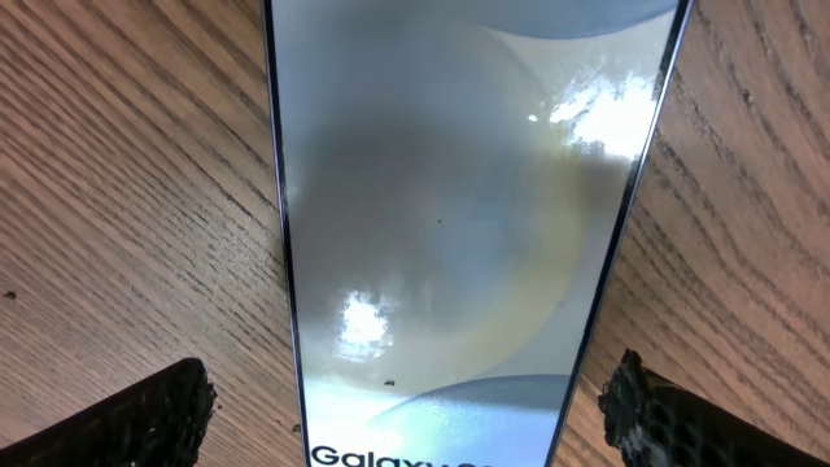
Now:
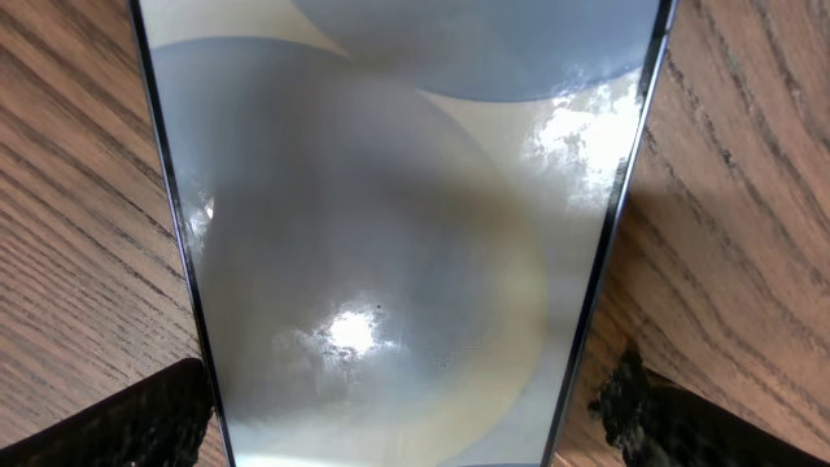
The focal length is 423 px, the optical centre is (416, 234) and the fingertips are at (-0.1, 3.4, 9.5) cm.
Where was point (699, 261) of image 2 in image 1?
[718, 192]
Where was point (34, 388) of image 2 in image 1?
[132, 300]
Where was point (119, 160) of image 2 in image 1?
[227, 93]
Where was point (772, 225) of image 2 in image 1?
[784, 159]
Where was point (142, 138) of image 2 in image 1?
[247, 73]
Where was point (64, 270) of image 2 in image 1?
[169, 191]
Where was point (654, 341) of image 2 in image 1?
[675, 267]
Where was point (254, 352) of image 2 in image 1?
[329, 262]
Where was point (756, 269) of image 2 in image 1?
[769, 200]
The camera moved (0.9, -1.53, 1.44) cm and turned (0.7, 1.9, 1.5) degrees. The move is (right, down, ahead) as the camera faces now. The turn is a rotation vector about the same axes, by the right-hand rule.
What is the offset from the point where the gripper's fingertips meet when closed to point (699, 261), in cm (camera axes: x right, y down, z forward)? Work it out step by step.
Match in image 1: (718, 192)
Lens distortion: small
Corrected for the turn = (718, 192) rotated by (-0.7, -1.9, -1.5) degrees = (696, 191)
Parallax in y = 191 − 261 = -70 px
Pixels from centre = 191 − 234 = -43 px
Depth = (focal length × move down − pixels from centre × move ahead) / parallax = (423 × (-1.53) − (-43) × 1.44) / (-70) = (-647.19 − (-61.92)) / (-70) = -585.27 / (-70) = 8.4 cm
Right of the camera = (x − centre x) × depth / focal length = (699 − 416) × 8.4 / 423 = 5.6 cm
Down from the camera = (y − centre y) × depth / focal length = (261 − 234) × 8.4 / 423 = 0.5 cm
From the fingertips = (right, down, depth) − fingertips = (5.6, 0.5, 8.4) − (-0.1, 3.4, 9.5) = (5.7, -2.9, -1.1) cm
Is that point where the fingertips would close? no
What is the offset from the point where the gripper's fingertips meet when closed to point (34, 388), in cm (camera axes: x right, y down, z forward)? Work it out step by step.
Match in image 1: (132, 300)
Lens distortion: small
Corrected for the turn = (132, 300) rotated by (-0.7, -1.9, -1.5) degrees = (113, 315)
Parallax in x = 113 − 34 = 79 px
Pixels from centre = 113 − 416 = -303 px
Depth = (focal length × move right − pixels from centre × move ahead) / parallax = (423 × 0.9 − (-303) × 1.44) / 79 = (380.7 − (-436.32)) / 79 = 817.02 / 79 = 10.3 cm
Right of the camera = (x − centre x) × depth / focal length = (34 − 416) × 10.3 / 423 = -9.3 cm
Down from the camera = (y − centre y) × depth / focal length = (388 − 234) × 10.3 / 423 = 3.7 cm
From the fingertips = (right, down, depth) − fingertips = (-9.3, 3.7, 10.3) − (-0.1, 3.4, 9.5) = (-9.2, 0.3, 0.8) cm
Is that point where the fingertips would close? no
